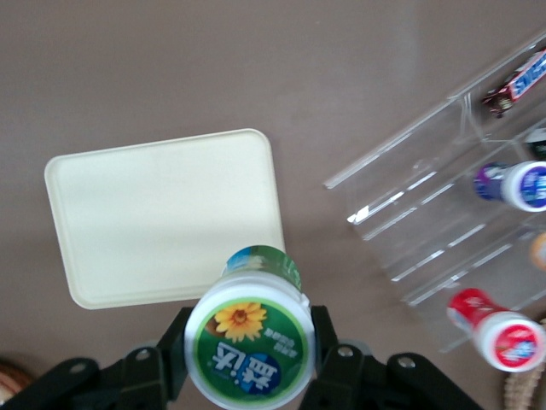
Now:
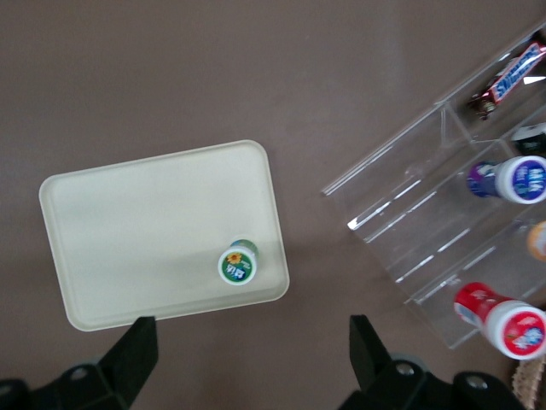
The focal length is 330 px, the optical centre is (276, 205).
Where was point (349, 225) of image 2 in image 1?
[349, 220]
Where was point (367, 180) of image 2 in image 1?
[371, 175]
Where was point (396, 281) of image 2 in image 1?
[392, 280]
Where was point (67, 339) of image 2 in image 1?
[70, 315]
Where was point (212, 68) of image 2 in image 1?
[218, 53]
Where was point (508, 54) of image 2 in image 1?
[533, 46]
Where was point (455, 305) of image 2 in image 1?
[449, 310]
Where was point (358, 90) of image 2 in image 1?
[368, 81]
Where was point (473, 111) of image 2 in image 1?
[488, 108]
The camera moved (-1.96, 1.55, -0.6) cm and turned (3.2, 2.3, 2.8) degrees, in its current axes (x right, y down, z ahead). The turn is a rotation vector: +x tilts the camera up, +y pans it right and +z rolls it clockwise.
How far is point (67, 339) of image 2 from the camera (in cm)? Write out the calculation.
In image 1: (70, 315)
Lens distortion: small
With the camera's turn undone = (70, 315) rotated by (-3.2, -2.3, -2.8) degrees = (53, 350)
Parallax in x = 53 - 67 = -14 px
Pixels from centre = 53 - 276 = -223 px
Depth = (focal length * move right - pixels from centre * move ahead) / parallax = (330 * (-1.96) - (-223) * (-0.6)) / (-14) = (-646.8 - 133.8) / (-14) = -780.6 / (-14) = 55.8 cm
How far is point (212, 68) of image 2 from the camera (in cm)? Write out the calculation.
In image 1: (218, 53)
Lens distortion: small
With the camera's turn undone = (218, 53) rotated by (-3.2, -2.3, -2.8) degrees = (199, 77)
Parallax in x = 199 - 212 = -13 px
Pixels from centre = 199 - 276 = -77 px
Depth = (focal length * move right - pixels from centre * move ahead) / parallax = (330 * (-1.96) - (-77) * (-0.6)) / (-13) = (-646.8 - 46.2) / (-13) = -693 / (-13) = 53.3 cm
